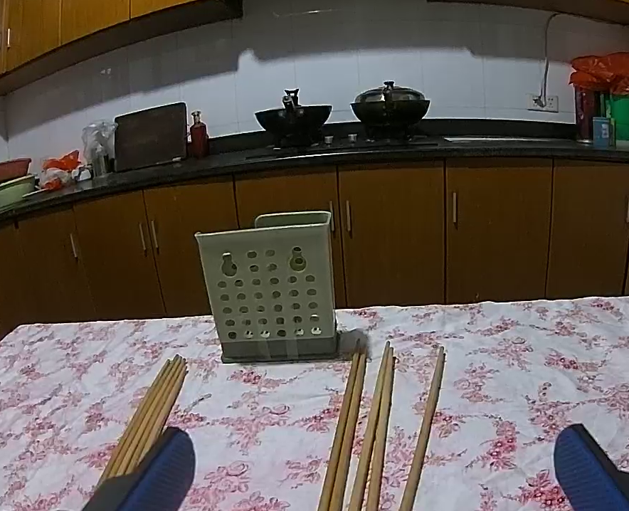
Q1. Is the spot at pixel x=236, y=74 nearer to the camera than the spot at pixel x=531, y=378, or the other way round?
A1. The spot at pixel x=531, y=378

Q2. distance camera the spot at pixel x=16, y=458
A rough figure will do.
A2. About 317 mm

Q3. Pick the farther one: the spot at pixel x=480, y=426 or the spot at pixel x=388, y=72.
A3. The spot at pixel x=388, y=72

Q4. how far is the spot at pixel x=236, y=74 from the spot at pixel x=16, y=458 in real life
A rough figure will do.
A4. About 2025 mm

